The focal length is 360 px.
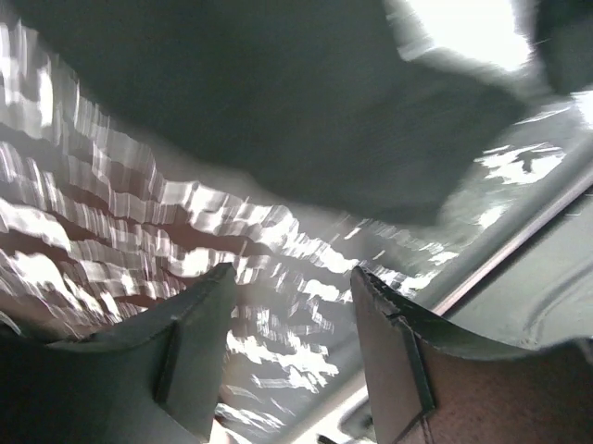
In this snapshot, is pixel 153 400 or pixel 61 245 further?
pixel 61 245

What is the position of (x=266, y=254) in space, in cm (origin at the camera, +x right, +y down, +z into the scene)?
(-2.5, 2.4, 29.1)

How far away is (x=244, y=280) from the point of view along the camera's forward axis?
0.31m

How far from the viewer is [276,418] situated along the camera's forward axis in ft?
1.42

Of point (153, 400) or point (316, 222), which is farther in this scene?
point (316, 222)

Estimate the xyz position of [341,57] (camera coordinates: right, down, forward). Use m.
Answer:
(0.025, -0.097, 0.207)

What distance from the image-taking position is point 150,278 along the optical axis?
0.31 m

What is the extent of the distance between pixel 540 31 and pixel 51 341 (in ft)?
1.57

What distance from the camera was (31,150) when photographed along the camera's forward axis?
24.8cm

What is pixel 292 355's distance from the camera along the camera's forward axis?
36.2 cm

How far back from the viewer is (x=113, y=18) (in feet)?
0.66

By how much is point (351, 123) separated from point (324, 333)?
202mm

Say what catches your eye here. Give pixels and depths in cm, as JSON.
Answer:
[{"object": "black cloth", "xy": [279, 111], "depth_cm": 22.6}]

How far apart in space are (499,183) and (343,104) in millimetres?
123

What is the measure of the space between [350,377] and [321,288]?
0.14m

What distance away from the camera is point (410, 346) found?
0.08 meters

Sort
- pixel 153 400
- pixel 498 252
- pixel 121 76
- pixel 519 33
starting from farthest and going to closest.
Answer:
pixel 498 252 > pixel 121 76 > pixel 519 33 > pixel 153 400

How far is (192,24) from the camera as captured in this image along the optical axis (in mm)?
200
